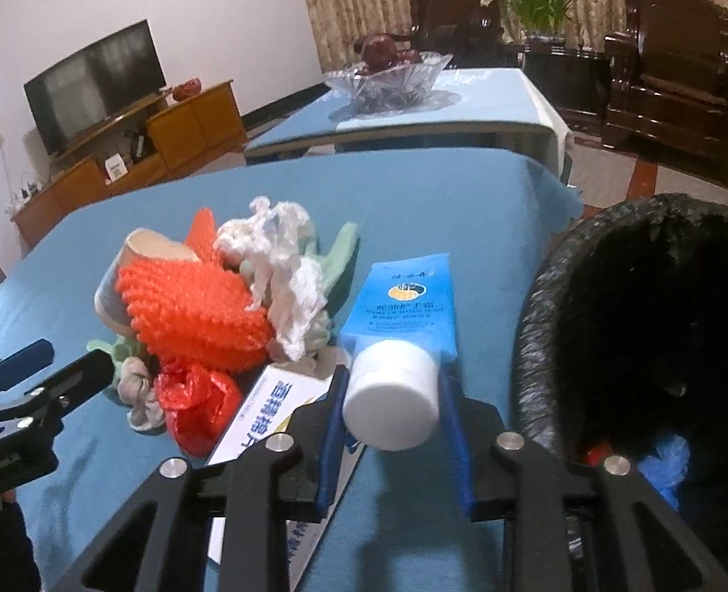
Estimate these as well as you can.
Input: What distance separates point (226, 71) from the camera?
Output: It's roughly 2.73 meters from the lens.
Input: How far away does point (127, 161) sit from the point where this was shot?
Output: It's about 2.32 meters away.
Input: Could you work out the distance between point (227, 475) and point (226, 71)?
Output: Somewhere around 3.64 meters.
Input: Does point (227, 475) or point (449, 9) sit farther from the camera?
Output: Point (449, 9) is more distant.
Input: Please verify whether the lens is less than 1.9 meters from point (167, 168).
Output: No.
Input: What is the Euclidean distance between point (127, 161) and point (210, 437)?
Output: roughly 3.07 meters
